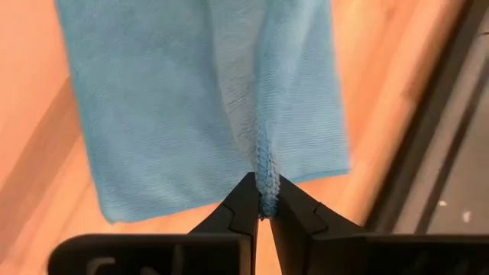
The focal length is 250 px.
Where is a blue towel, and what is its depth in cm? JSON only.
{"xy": [204, 79], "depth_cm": 19.6}
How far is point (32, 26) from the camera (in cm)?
17.9
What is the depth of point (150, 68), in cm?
19.0
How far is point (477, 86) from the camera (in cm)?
25.6
